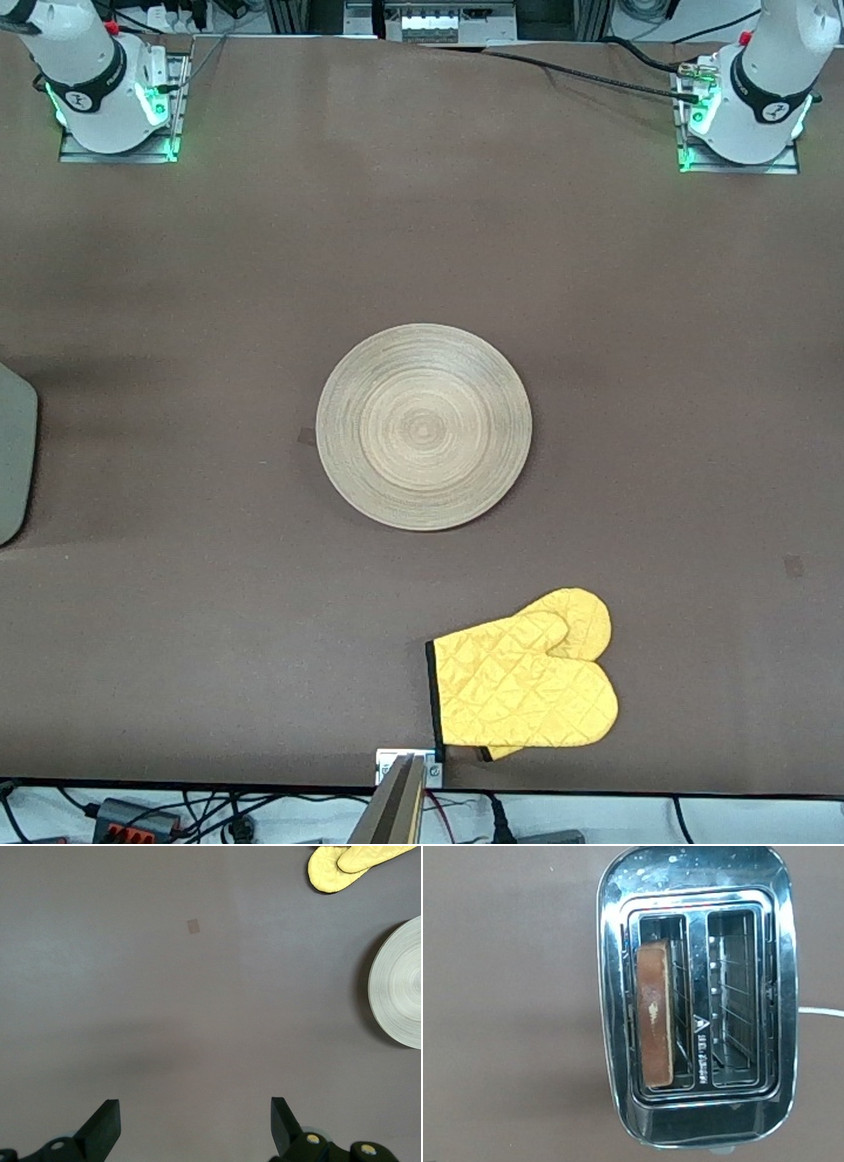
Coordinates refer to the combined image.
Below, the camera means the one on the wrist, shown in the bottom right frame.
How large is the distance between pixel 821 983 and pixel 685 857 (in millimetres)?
286

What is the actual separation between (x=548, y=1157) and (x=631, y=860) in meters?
0.390

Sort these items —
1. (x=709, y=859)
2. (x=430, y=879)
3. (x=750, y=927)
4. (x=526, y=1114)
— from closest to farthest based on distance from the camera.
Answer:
(x=709, y=859) → (x=750, y=927) → (x=430, y=879) → (x=526, y=1114)

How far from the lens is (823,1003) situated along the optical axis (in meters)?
0.553

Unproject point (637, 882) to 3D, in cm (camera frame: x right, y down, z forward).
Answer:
(0.3, -9.2, 34.8)

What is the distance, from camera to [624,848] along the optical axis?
0.521 meters

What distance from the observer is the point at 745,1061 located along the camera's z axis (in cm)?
41.7

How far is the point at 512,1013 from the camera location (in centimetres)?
54.1

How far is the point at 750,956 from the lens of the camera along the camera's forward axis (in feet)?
1.241

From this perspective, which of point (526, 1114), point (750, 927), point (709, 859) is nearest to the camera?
point (709, 859)

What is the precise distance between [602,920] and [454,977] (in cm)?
26.1

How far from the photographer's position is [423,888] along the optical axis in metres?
0.517

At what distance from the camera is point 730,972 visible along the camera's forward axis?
17.27 inches

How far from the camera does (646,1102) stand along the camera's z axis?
37.2 cm

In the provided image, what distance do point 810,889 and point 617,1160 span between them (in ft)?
1.309

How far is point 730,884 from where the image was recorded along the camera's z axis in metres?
0.349

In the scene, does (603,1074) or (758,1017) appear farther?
(603,1074)

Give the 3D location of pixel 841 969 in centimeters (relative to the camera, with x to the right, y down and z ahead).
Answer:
(24.3, -4.0, 54.9)

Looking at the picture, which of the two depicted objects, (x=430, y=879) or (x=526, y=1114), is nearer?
(x=430, y=879)

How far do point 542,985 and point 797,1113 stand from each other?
35.1 cm

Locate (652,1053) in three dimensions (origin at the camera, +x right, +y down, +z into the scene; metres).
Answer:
(0.013, 0.034, 0.318)

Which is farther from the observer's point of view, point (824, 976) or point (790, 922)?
point (824, 976)

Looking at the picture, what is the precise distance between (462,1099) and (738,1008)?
1.161 feet
